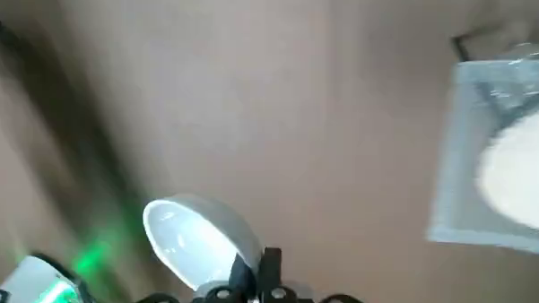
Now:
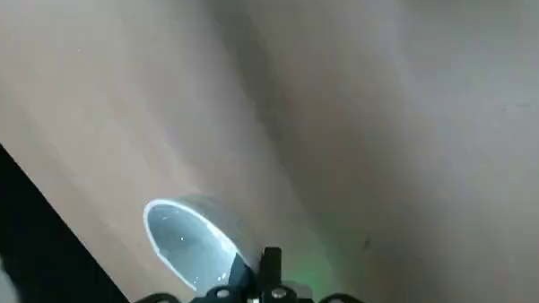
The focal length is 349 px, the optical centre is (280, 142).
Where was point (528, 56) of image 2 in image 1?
[199, 105]
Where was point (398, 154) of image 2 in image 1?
[152, 142]
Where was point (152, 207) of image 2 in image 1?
moved
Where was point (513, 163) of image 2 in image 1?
[200, 155]
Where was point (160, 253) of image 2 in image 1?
moved
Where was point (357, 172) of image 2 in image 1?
[132, 150]
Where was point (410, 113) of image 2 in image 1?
[156, 121]
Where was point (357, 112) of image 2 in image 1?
[130, 114]
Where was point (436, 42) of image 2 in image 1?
[164, 88]
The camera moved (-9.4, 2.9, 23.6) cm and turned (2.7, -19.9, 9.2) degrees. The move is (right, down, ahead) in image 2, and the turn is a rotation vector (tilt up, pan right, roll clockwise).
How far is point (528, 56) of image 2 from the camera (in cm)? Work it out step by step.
In image 1: (199, 105)
Lens distortion: small
Corrected for the turn = (199, 105) rotated by (-2.7, 19.9, -9.2) degrees = (318, 126)
Shift in x = 318 − 528 = -210 px
Pixels from centre = 318 − 280 = 38 px
Depth = (focal length × move right − pixels from centre × move ahead) / shift = (349 × (-9.4) − 38 × 23.6) / (-210) = (-3280.6 − 896.8) / (-210) = -4177.4 / (-210) = 19.9 cm
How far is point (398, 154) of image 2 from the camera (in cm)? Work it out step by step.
In image 1: (152, 142)
Lens distortion: small
Corrected for the turn = (152, 142) rotated by (-2.7, 19.9, -9.2) degrees = (281, 168)
Shift in x = 281 − 398 = -117 px
Pixels from centre = 281 − 280 = 1 px
Depth = (focal length × move right − pixels from centre × move ahead) / shift = (349 × (-9.4) − 1 × 23.6) / (-117) = (-3280.6 − 23.6) / (-117) = -3304.2 / (-117) = 28.2 cm
